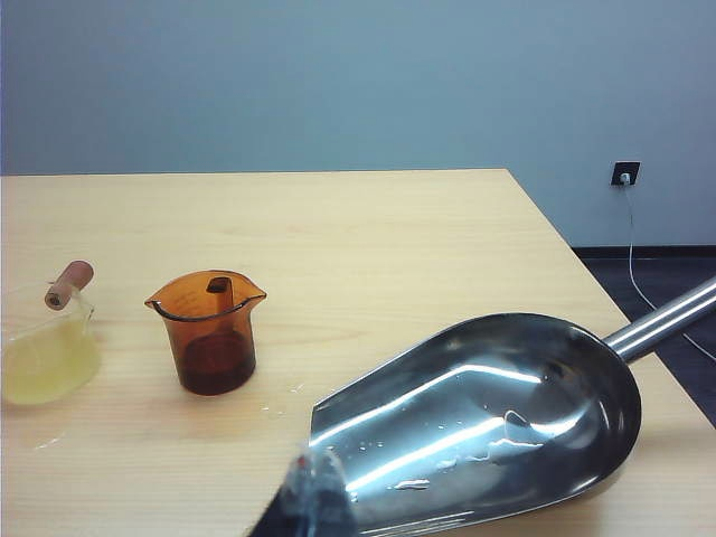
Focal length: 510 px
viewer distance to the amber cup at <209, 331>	30 cm
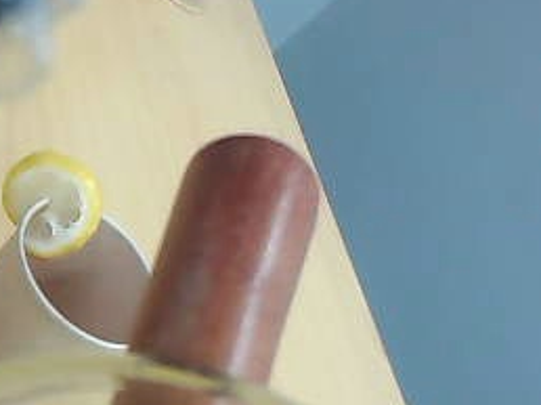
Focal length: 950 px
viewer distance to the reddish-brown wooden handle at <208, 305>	10 cm
